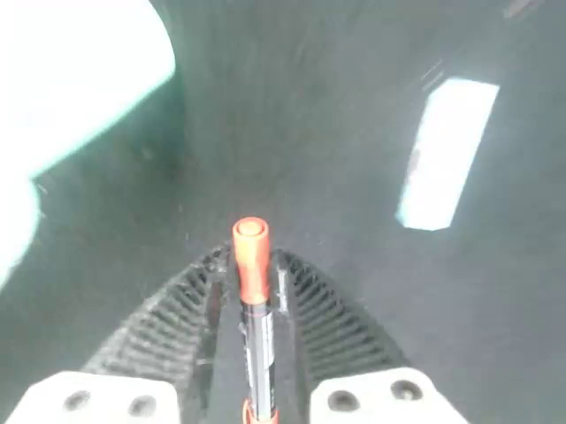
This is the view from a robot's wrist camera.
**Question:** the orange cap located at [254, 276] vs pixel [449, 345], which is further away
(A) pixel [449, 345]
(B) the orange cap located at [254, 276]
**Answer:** (A)

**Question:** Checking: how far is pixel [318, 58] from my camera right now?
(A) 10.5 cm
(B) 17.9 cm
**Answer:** (B)

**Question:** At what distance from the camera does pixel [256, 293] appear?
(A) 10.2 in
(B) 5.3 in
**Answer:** (B)

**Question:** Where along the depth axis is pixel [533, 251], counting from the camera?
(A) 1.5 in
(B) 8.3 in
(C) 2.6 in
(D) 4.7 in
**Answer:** (B)

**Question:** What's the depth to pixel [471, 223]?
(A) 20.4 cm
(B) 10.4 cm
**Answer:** (A)

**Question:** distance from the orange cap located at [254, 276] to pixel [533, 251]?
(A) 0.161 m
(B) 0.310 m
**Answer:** (A)

